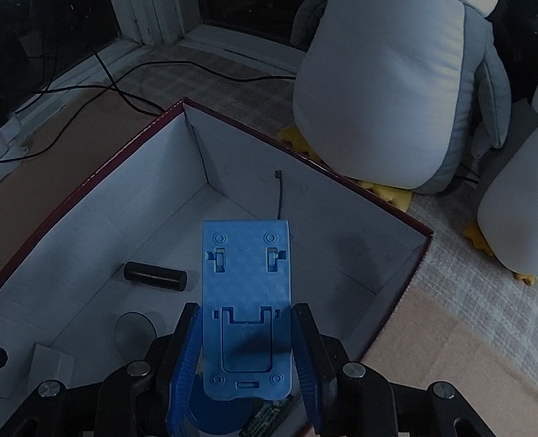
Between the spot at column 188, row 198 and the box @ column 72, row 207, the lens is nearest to the box @ column 72, row 207.
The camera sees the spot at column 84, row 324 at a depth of 214 millimeters.
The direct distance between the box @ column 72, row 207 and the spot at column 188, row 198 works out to 121 millimeters.
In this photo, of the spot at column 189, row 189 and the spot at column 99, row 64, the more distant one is the spot at column 99, row 64.
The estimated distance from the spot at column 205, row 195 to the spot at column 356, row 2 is 214 millimeters.
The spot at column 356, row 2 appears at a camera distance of 174 millimeters.
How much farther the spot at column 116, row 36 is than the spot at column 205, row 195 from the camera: 164 millimeters.
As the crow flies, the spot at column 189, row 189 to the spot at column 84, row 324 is 155 millimeters.
